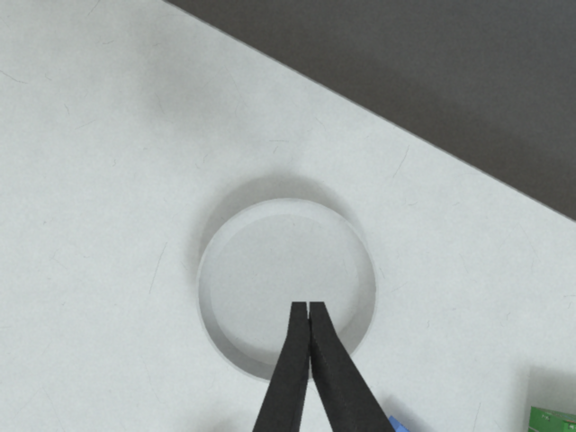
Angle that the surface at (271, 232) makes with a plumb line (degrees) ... 90
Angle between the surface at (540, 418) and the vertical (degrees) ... 0
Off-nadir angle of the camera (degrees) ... 10
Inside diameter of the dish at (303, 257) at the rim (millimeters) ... 80
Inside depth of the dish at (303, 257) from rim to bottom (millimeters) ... 12
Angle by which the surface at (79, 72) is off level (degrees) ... 0
